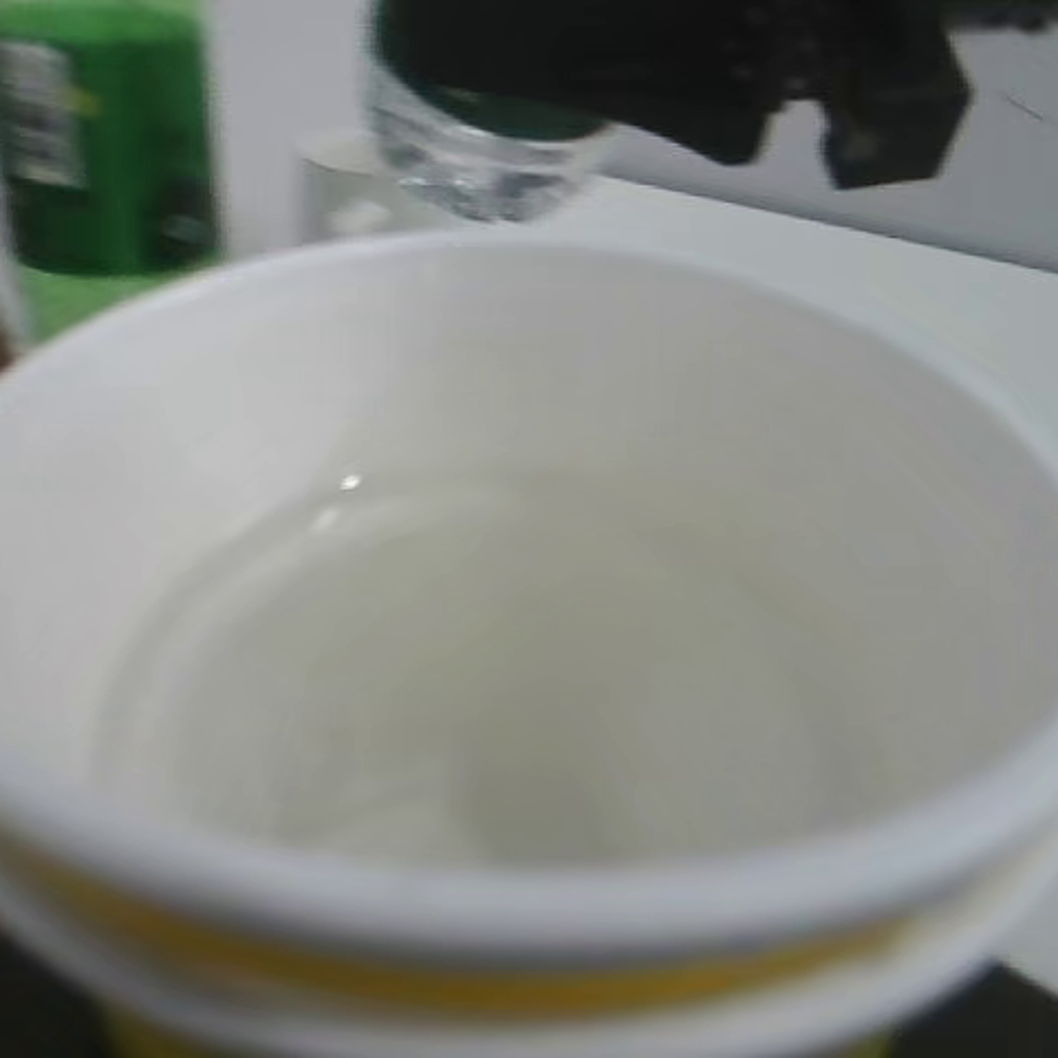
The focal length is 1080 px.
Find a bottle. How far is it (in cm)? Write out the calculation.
Position in the image: (93, 82)
Edges: (2, 171), (207, 143)
Size in pixels = √((207 - 2)² + (171 - 143)²) = 207 px
Physical size ≈ 5.4 cm
Depth = focal length · physical size / size in pixels = 1080 · 5.4 / 207 = 28.2 cm
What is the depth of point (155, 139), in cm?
28.8
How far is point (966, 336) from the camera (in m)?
0.51
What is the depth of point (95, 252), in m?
0.30
